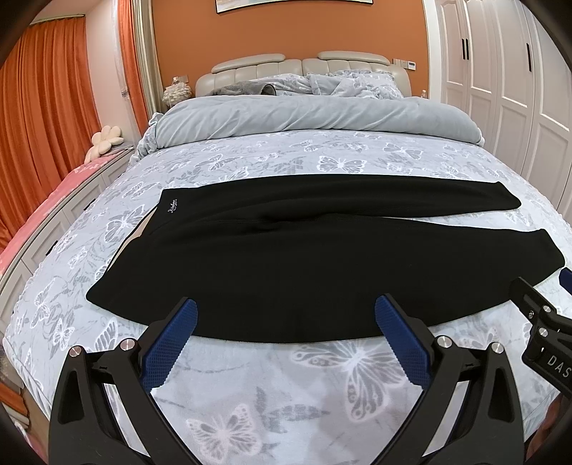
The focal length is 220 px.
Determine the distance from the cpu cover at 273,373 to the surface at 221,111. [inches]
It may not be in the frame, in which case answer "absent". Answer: absent
Where in the image can you see the grey butterfly-print cover? It may not be in the frame, in which case answer "absent". Answer: 322,386
Locate a rolled grey duvet and estimate the distance from the camera (inches). It may not be in the frame, in which case answer "absent". Answer: 315,118, 33.0 in
Distance of the surface at 118,141 from the lens (inches)? Answer: 61.1 in.
Find which of the surface at 117,341 and the surface at 105,273 lies farther from the camera. Answer: The surface at 105,273.
